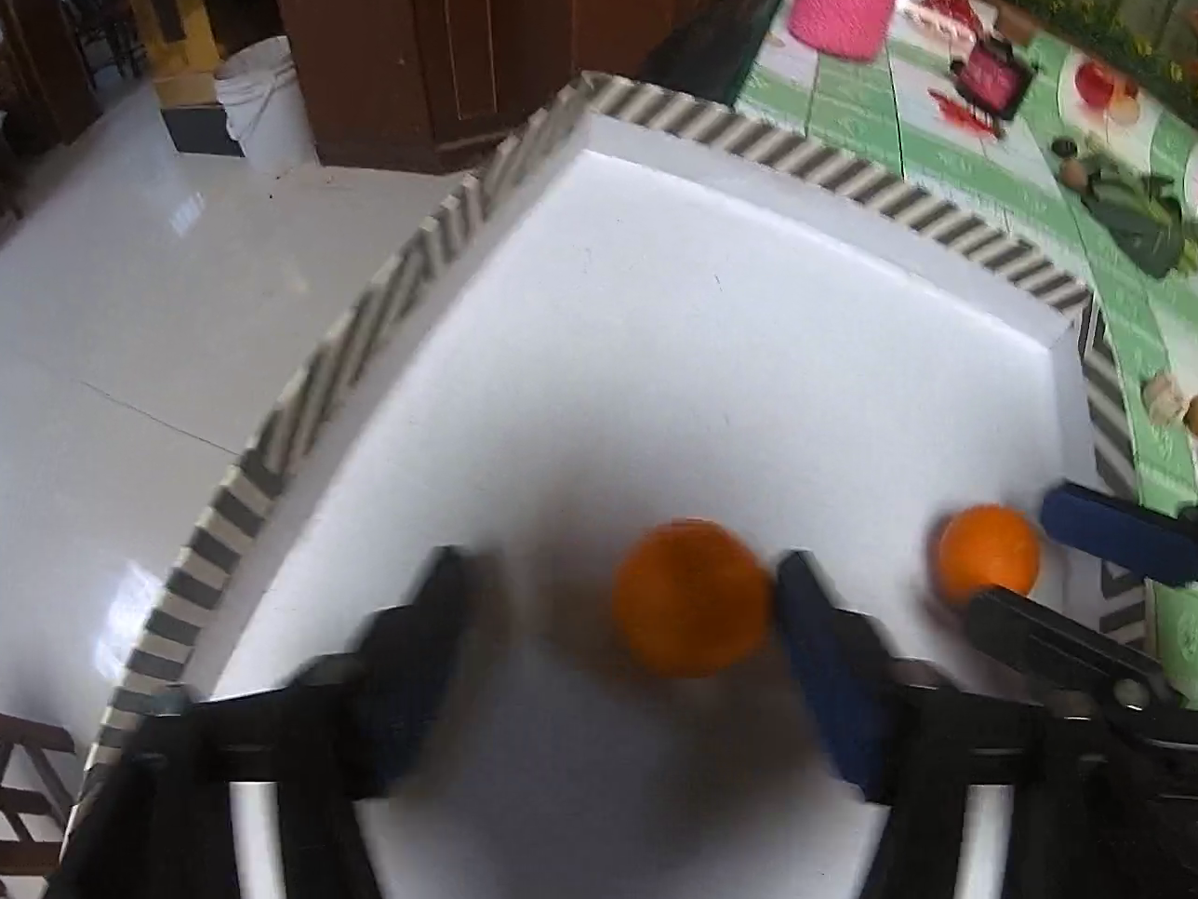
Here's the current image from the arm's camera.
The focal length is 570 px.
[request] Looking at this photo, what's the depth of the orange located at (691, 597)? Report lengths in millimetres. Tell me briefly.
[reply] From where the picture was taken, the orange located at (691, 597) is about 107 millimetres away.
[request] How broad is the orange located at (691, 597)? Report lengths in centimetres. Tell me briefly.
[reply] The orange located at (691, 597) is roughly 3.2 centimetres across.
